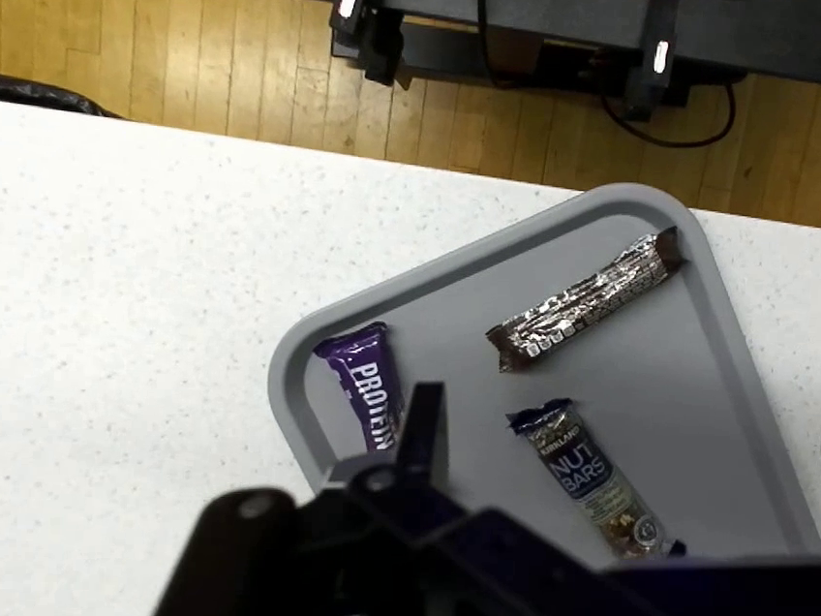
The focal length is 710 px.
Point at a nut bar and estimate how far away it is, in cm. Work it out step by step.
Position in the image: (591, 479)
Edges: (571, 497), (613, 463)
Size in pixels = sqrt((613 - 571)**2 + (497 - 463)**2) = 54 px
Physical size ~ 3.6 cm
Depth = focal length * physical size / size in pixels = 710 * 3.6 / 54 = 47.3 cm
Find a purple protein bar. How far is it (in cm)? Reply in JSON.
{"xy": [366, 383], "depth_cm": 45.7}
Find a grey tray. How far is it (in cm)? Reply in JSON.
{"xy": [691, 414], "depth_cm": 48.5}
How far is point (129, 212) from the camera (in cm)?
46.3
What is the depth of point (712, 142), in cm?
123.8
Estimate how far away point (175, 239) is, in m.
0.466
